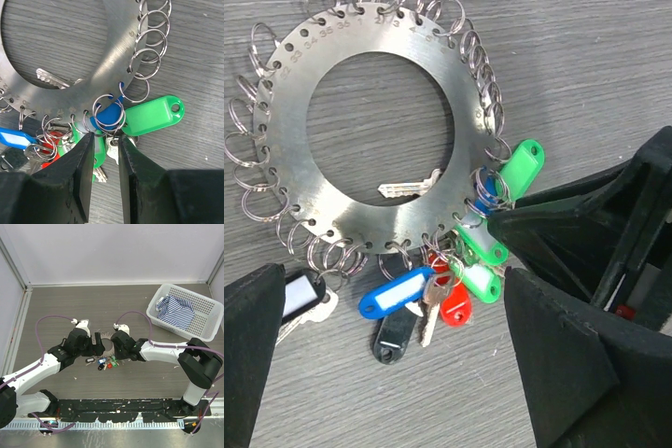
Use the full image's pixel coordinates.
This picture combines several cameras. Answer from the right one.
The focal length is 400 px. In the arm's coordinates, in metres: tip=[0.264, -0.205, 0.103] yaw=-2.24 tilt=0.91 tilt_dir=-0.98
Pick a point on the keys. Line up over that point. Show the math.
Keys: pixel (396, 291)
Where the gripper would land: (340, 255)
Offset right in the image ~ 0.028 m
Offset up in the image ~ -0.020 m
Image right, in the arm's axes = (cos(yaw), sin(yaw)) = (cos(-2.24), sin(-2.24)) = (-0.620, -0.784)
Image up, in the arm's axes = (-sin(yaw), cos(yaw)) = (0.784, -0.620)
Move = offset right * image right + offset up * image up = 0.028 * (-0.620, -0.784) + (-0.020) * (0.784, -0.620) = (-0.033, -0.010) m
New position = tip + move = (0.264, -0.205) + (-0.033, -0.010) = (0.231, -0.215) m
Distance to move = sqrt((-0.033)**2 + (-0.010)**2) = 0.034 m
Lined up already (within 0.02 m)? 0.034 >= 0.02, so no
